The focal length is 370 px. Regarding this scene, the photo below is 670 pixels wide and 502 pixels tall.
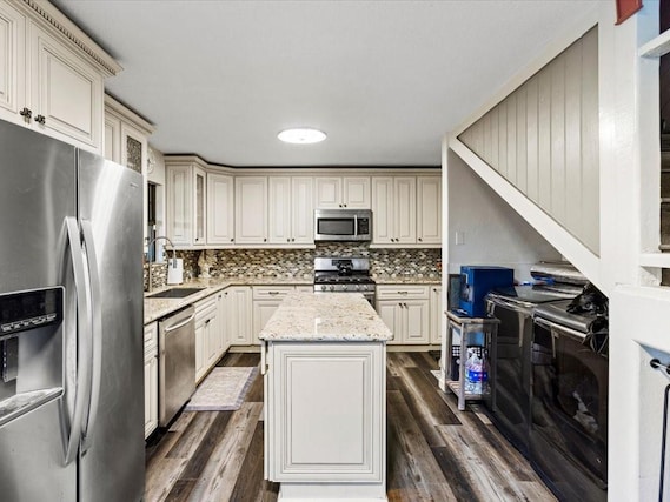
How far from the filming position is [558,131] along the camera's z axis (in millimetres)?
1874

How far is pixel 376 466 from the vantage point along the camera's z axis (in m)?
1.87

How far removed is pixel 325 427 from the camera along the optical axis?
1874 millimetres

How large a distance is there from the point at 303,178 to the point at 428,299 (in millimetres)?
2173

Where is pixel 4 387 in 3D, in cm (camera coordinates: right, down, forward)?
(-98, 40, 106)

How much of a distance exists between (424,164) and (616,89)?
131 inches

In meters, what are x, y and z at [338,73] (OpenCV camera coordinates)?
(0.02, -1.03, 2.17)

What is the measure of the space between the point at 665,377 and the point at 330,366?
1282mm

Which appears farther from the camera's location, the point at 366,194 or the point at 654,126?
the point at 366,194

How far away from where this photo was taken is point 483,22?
1715mm

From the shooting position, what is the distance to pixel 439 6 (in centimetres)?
157

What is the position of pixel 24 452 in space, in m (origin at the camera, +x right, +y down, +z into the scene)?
(-0.92, 0.60, 1.07)

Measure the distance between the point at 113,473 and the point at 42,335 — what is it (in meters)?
0.72

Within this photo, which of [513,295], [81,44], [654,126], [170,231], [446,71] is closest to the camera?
[654,126]

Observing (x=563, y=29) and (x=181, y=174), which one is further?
(x=181, y=174)

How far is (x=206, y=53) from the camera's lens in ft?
6.22

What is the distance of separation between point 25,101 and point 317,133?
81.1 inches

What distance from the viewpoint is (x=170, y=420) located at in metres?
2.58

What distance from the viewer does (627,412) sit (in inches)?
53.1

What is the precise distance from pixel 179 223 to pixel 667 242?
3.86 metres

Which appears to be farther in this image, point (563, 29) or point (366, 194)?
point (366, 194)

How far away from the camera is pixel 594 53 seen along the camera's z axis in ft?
5.39

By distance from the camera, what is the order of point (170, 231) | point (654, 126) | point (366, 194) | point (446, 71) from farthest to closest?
1. point (366, 194)
2. point (170, 231)
3. point (446, 71)
4. point (654, 126)
